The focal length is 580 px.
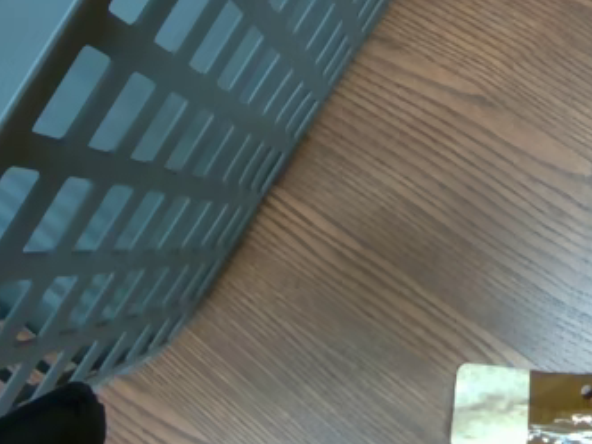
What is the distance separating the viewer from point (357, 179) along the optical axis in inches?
14.93

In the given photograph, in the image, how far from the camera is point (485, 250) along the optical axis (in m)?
0.35

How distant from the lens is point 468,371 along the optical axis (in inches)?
13.73

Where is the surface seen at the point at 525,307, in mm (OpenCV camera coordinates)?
(141, 54, 342)

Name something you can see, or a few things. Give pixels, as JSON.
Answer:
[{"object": "grey plastic basket", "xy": [45, 123]}]

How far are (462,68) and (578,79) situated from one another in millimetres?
74

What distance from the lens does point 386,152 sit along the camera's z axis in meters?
0.38

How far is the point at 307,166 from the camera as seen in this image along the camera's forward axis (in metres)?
0.39

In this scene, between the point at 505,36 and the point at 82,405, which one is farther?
the point at 505,36

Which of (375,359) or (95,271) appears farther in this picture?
(375,359)

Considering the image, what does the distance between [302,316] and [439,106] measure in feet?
0.54

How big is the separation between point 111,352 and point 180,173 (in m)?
0.10

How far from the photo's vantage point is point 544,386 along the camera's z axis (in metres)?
0.33

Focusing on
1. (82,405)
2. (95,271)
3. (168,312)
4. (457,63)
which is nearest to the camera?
(82,405)

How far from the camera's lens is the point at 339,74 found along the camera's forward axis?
14.08 inches

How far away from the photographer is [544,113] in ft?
1.14

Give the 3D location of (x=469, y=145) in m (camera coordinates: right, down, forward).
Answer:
(0.111, -0.049, 0.359)

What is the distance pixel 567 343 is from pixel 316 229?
175 mm
